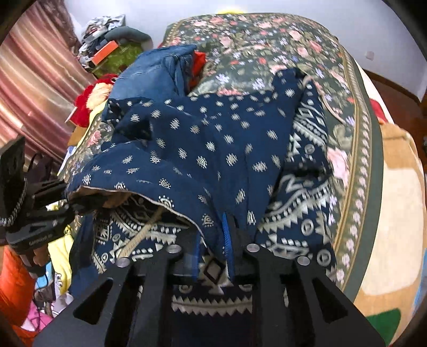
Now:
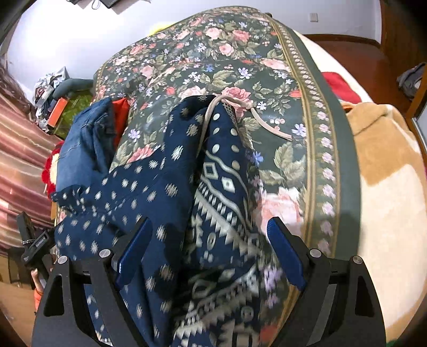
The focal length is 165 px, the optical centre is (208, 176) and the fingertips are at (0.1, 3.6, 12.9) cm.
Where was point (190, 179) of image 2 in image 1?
[293, 112]
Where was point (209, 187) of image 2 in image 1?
[306, 120]
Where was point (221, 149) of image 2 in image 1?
[314, 104]
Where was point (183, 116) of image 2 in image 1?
[294, 75]
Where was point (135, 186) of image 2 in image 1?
[236, 106]
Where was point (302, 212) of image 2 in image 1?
[348, 167]
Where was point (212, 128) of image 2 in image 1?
[306, 92]
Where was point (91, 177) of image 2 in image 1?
[170, 95]
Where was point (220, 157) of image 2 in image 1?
[314, 107]
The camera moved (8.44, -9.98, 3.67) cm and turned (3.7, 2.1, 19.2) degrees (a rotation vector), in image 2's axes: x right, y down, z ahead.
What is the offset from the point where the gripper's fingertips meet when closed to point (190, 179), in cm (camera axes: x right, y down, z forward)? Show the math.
Same point in image 1: (293, 112)
Lens distortion: too large to triangulate
Depth by eye ≈ 14.5 cm
Right of the camera = (x - centre x) * depth / focal length = (190 - 208) * 14.5 / 165 = -1.6 cm
Down from the camera = (y - centre y) * depth / focal length = (179 - 176) * 14.5 / 165 = 0.3 cm
Offset = (right, down, depth) - fingertips = (-1.6, 0.3, 14.5) - (0.1, 3.6, 12.9) = (-1.7, -3.3, 1.6) cm
Would the fingertips close on that exact spot? no
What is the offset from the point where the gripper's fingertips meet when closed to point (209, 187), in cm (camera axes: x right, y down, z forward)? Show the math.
Same point in image 1: (306, 120)
Lens distortion: too large to triangulate
Depth by eye ≈ 13.7 cm
Right of the camera = (x - centre x) * depth / focal length = (209 - 208) * 13.7 / 165 = 0.1 cm
Down from the camera = (y - centre y) * depth / focal length = (187 - 176) * 13.7 / 165 = 0.9 cm
Offset = (right, down, depth) - fingertips = (0.1, 0.9, 13.7) - (0.1, 3.6, 12.9) = (0.0, -2.7, 0.8) cm
Would the fingertips close on that exact spot? no
